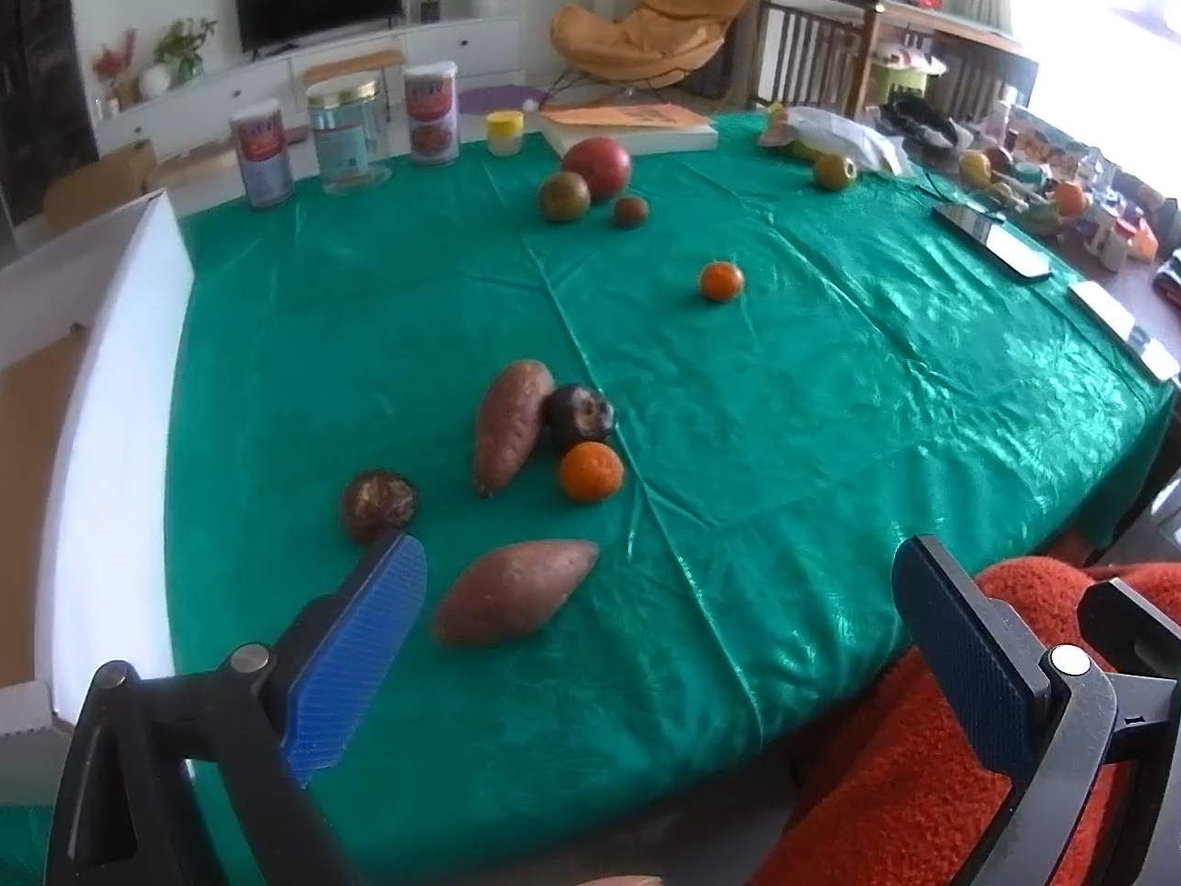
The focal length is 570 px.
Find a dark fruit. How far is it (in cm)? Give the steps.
Location: (580, 415)
Opposite edges: (542, 426), (611, 404)
Apparent size = sqrt((611 - 542)^2 + (426 - 404)^2) = 72 px
True size: about 4.0 cm
Depth = focal length * true size / apparent size = 570 * 4.0 / 72 = 31.7 cm
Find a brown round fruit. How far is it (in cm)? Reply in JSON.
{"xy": [379, 505], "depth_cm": 25.2}
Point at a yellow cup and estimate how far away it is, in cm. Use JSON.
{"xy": [504, 134], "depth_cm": 61.2}
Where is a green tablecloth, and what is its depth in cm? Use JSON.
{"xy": [848, 392], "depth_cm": 36.7}
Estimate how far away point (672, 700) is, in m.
0.216
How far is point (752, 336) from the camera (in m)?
0.403
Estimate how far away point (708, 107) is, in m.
2.437
